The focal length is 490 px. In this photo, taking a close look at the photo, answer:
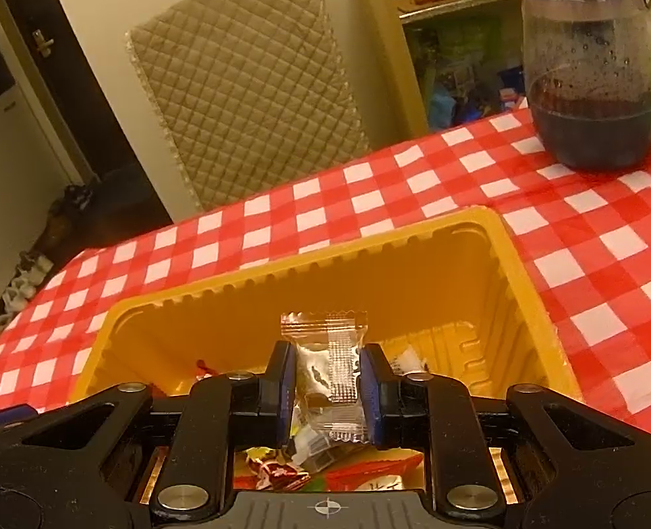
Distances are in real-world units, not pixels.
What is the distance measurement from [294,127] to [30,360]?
766 millimetres

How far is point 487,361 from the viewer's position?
0.880 feet

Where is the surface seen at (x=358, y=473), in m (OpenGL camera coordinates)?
(0.016, -0.104, -0.231)

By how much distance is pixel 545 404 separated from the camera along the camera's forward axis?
3.29 inches

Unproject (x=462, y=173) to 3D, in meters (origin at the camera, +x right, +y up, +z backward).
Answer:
(0.123, 0.081, -0.428)

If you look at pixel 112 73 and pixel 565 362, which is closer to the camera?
pixel 565 362

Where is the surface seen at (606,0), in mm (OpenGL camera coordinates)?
(206, 189, -279)

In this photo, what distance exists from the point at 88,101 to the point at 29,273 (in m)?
1.191

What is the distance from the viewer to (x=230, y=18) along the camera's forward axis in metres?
0.912

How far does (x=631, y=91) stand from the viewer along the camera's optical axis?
30.5 cm

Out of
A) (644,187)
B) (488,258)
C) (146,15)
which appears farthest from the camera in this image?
(146,15)

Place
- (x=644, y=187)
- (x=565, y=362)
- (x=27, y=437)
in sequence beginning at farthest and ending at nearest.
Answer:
(x=644, y=187) → (x=565, y=362) → (x=27, y=437)

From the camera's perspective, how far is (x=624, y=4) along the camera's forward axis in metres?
0.277

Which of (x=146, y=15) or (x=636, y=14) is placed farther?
(x=146, y=15)

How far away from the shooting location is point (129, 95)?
119.5 centimetres

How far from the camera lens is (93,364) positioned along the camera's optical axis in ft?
0.950

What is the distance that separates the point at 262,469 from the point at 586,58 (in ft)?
1.150

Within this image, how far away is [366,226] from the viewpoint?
1.363 ft

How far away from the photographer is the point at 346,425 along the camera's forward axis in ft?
0.412

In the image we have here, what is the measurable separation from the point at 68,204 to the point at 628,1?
116.00 inches

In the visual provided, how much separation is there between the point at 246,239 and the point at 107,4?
0.985 meters

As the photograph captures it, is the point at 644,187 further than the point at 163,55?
No

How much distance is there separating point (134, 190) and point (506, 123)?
2622 mm
